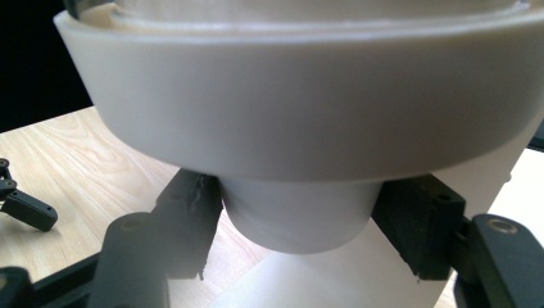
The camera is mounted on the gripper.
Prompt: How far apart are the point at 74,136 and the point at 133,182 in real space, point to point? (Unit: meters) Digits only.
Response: 0.168

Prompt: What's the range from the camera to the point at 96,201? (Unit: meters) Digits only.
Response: 0.288

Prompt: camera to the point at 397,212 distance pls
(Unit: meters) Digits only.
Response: 0.081

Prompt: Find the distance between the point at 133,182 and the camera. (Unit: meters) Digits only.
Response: 0.314

